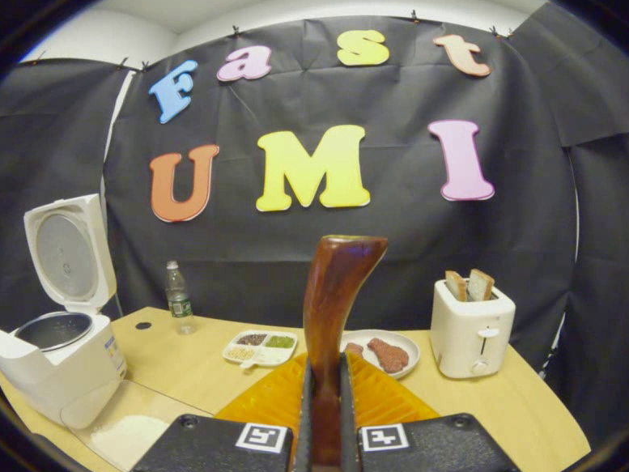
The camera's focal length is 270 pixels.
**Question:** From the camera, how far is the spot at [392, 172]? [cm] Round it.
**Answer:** Maybe 72 cm.

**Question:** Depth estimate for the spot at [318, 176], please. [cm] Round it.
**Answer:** About 78 cm.

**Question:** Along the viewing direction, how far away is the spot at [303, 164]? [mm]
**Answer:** 795 mm or so.

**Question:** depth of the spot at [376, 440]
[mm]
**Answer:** I'd estimate 51 mm.

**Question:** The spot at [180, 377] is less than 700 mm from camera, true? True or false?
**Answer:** true

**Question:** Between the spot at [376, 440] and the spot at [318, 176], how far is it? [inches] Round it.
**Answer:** 31 in

